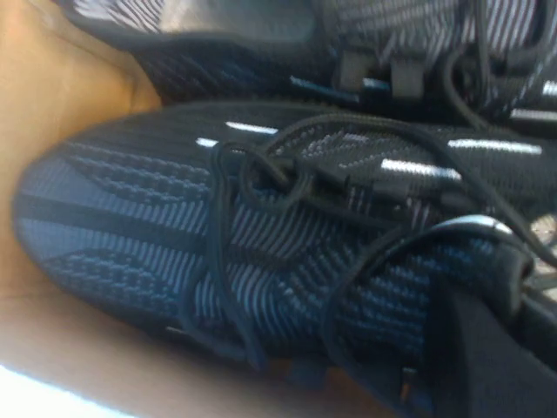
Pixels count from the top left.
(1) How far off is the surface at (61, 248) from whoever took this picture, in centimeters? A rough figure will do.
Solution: 18 cm
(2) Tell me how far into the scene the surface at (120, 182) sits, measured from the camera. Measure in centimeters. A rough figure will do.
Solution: 18 cm
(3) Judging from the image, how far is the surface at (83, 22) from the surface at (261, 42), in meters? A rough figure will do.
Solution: 0.06 m
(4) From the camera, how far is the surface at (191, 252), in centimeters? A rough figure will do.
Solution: 17 cm
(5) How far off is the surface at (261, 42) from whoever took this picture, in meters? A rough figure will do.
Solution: 0.18 m
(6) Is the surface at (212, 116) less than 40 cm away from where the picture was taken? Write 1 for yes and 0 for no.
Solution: 1
